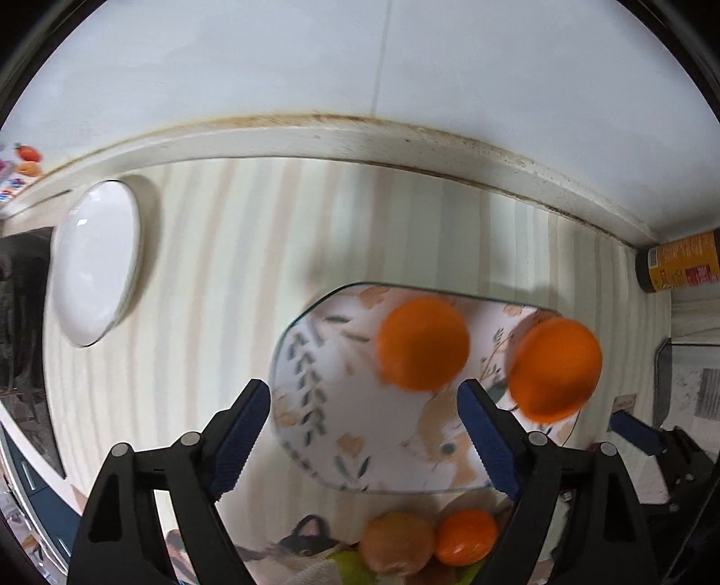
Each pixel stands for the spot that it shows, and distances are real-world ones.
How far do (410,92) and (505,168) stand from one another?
11.6 centimetres

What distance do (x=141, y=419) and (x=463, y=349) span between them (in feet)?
1.012

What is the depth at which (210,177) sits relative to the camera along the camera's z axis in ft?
0.711

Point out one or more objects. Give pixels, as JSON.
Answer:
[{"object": "white oval dish", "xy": [95, 263]}]

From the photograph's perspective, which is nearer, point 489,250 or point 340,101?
point 340,101

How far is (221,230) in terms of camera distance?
0.215 meters

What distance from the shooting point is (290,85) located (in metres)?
0.154

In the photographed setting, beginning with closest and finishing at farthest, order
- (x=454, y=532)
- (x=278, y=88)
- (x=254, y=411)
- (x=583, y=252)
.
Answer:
1. (x=254, y=411)
2. (x=278, y=88)
3. (x=454, y=532)
4. (x=583, y=252)

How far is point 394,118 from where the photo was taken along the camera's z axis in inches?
7.32

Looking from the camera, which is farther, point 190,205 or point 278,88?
point 190,205

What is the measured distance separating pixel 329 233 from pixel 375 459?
19.1 centimetres

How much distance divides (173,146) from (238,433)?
281mm

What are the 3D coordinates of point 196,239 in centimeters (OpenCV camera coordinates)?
(-15.0, -6.1, 21.3)

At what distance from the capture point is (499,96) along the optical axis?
0.137 meters

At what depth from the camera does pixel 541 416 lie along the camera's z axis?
0.173 m

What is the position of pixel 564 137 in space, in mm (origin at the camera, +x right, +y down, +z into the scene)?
(170, -141, 153)

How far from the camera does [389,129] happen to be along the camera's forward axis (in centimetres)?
19.4

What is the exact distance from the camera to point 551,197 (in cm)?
22.7
